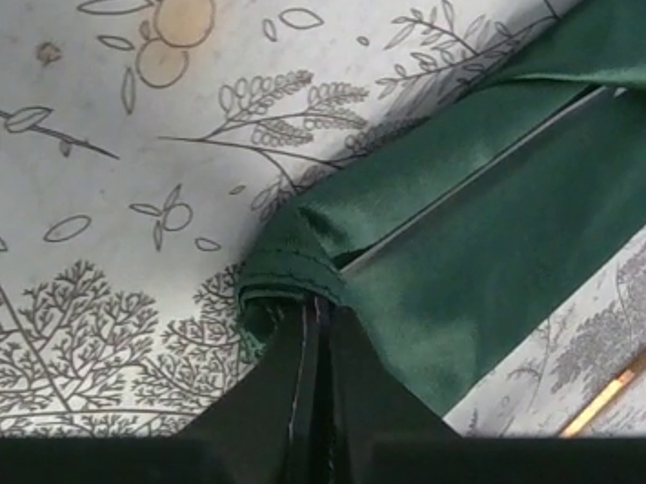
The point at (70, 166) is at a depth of 12cm.
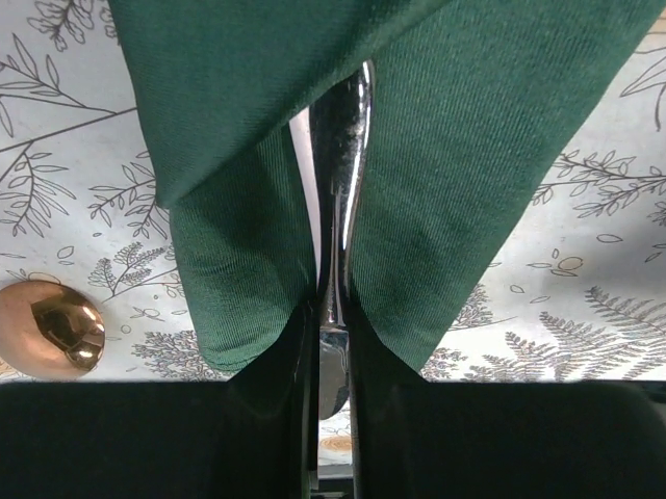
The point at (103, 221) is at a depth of 13cm.
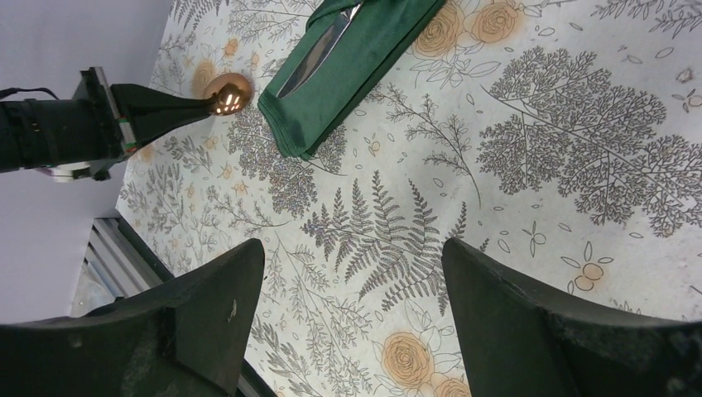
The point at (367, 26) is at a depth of 27cm.
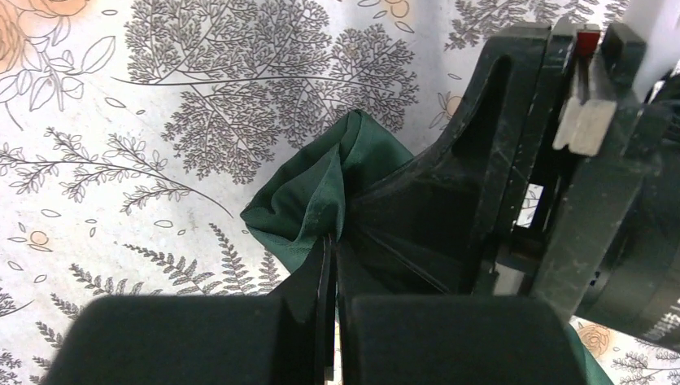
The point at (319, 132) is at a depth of 17cm.
